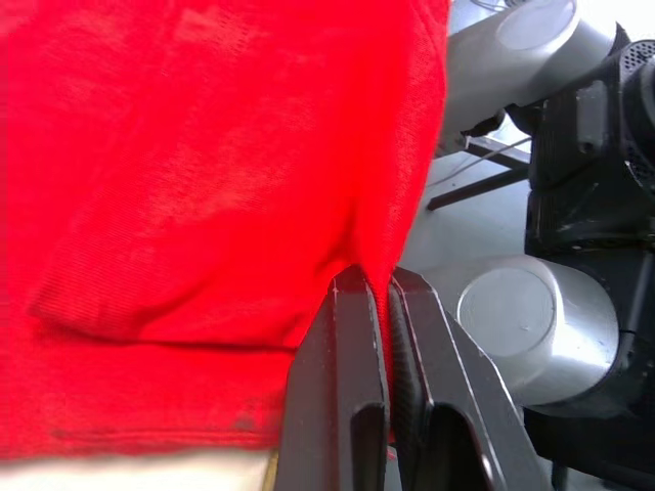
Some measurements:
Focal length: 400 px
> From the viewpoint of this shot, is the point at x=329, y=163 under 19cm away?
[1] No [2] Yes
[2] Yes
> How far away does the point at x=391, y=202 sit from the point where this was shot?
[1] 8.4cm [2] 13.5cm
[1] 8.4cm
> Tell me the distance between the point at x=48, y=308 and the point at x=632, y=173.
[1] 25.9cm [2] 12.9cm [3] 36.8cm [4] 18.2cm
[1] 25.9cm
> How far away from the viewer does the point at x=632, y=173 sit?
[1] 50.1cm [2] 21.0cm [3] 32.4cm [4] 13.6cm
[2] 21.0cm
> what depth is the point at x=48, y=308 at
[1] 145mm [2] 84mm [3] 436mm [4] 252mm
[2] 84mm
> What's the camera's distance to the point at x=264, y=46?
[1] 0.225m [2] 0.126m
[2] 0.126m
